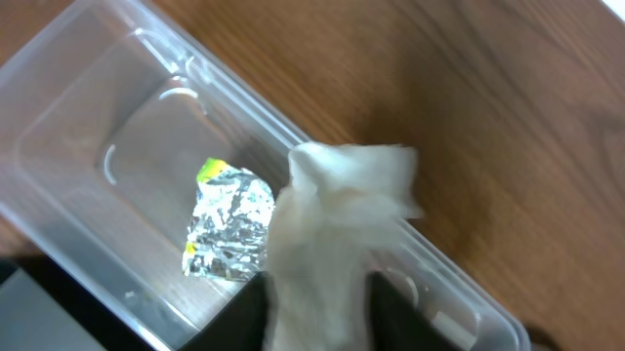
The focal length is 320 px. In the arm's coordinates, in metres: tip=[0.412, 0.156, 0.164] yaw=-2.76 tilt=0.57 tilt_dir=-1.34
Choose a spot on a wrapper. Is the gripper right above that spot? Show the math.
Wrapper: pixel (225, 254)
Spot straight below the gripper: (293, 238)
Offset right in the picture ≈ -0.047 m
Offset up in the picture ≈ -0.007 m
Picture right, in the arm's axes = (cos(yaw), sin(yaw)) = (cos(-2.76), sin(-2.76)) = (-0.928, -0.372)
Picture up, in the arm's axes = (-sin(yaw), cos(yaw)) = (0.372, -0.928)
Move = offset right × picture right + offset up × picture up = -0.047 × (-0.928, -0.372) + (-0.007) × (0.372, -0.928) = (0.041, 0.024) m
Target = tip + move = (0.412, 0.156) + (0.041, 0.024) = (0.453, 0.180) m
Distance to move = √(0.041² + 0.024²) = 0.048 m
Lined up (within 0.02 m)? 0.048 ≥ 0.02, so no
